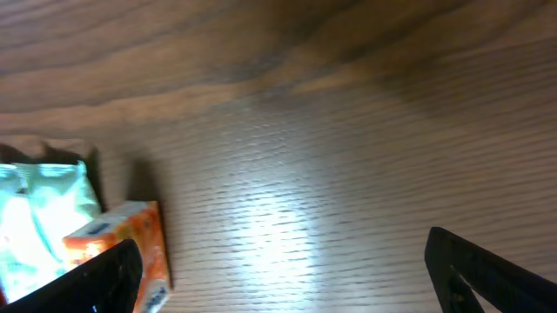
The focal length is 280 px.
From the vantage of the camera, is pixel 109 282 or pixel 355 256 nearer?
pixel 109 282

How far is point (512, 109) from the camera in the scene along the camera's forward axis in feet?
0.454

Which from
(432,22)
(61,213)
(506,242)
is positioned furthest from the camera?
(61,213)

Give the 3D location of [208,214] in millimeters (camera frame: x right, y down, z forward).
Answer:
(-44, 38, 182)

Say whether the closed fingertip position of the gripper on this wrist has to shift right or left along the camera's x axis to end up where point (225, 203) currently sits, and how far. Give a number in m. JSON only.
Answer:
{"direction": "left", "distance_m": 0.031}

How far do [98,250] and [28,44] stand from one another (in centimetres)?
13.8

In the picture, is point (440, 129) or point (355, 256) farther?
point (355, 256)

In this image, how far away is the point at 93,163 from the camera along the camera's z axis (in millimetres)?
187

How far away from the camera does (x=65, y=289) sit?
64 millimetres

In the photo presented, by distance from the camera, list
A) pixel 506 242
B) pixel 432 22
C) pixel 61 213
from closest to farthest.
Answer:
1. pixel 432 22
2. pixel 506 242
3. pixel 61 213

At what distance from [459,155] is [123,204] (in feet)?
0.657

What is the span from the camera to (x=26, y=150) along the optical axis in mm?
194

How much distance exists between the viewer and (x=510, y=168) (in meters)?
0.145

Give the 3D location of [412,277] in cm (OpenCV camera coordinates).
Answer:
(8.2, 7.4, 17.0)

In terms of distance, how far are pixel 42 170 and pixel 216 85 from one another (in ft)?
0.421

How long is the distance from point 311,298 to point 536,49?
18.3 cm

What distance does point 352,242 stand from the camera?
17.0 centimetres

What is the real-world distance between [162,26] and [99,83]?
0.179 ft

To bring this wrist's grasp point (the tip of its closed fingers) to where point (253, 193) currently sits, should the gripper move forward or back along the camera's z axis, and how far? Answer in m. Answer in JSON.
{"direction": "forward", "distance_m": 0.078}

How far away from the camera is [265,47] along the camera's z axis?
150 millimetres

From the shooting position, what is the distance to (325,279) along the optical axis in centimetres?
18.0

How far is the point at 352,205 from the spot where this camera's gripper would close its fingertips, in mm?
83

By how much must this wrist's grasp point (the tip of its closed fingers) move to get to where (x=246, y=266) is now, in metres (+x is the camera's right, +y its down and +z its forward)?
(-0.019, 0.039, 0.093)

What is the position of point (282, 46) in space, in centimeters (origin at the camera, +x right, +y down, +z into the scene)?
(0.3, -5.8, 14.9)

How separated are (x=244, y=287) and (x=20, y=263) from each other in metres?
0.149

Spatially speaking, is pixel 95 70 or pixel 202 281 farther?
pixel 202 281

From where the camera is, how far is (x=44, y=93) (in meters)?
0.180
